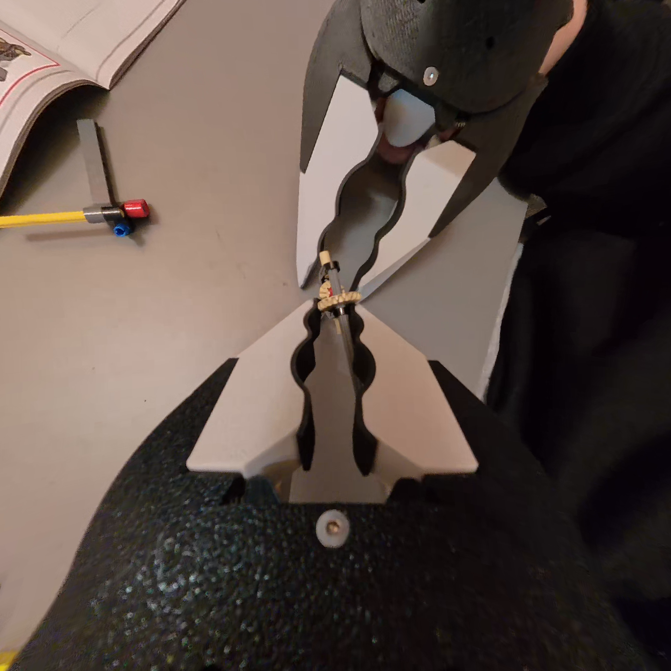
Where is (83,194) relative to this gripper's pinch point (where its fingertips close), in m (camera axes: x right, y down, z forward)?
(-0.140, -0.064, 0.004)

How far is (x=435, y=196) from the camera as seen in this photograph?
138 mm

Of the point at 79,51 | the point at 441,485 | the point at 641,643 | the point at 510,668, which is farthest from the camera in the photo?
the point at 641,643

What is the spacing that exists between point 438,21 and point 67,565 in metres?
0.290

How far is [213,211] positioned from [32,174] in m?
0.091

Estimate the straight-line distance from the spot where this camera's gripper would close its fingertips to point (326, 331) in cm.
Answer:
3.6

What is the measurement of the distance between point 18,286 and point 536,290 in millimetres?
365

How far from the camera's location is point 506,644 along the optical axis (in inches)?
1.51

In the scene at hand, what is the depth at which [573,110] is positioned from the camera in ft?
0.608

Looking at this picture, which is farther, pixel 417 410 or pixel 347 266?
pixel 347 266

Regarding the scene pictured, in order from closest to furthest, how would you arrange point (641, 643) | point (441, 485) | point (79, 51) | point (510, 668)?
point (510, 668)
point (441, 485)
point (79, 51)
point (641, 643)

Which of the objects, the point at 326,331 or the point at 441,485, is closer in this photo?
the point at 441,485

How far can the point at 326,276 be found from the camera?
0.452ft

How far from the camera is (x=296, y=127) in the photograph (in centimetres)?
19.3

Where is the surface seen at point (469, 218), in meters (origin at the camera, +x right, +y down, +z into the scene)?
(0.107, -0.093, 0.225)

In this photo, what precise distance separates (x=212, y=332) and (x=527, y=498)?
161 millimetres

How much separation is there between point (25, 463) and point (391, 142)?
258 mm

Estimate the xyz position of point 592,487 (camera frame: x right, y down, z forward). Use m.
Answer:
(0.177, 0.105, 0.194)

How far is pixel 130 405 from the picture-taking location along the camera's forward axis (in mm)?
153

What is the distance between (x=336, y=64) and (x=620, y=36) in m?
0.173

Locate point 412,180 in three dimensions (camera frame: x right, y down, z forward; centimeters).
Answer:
(3.7, -7.5, 13.5)

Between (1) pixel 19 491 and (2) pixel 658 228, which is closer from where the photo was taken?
(1) pixel 19 491

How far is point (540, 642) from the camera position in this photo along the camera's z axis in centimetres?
3.8

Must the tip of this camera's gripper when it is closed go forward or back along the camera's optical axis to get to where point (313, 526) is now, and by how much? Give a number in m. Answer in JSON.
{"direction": "back", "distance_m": 0.102}

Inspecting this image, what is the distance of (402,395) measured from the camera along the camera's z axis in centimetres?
8.3

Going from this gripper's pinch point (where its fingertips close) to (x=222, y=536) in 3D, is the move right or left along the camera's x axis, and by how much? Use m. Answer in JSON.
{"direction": "left", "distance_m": 0.020}

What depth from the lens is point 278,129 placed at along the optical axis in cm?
19.0
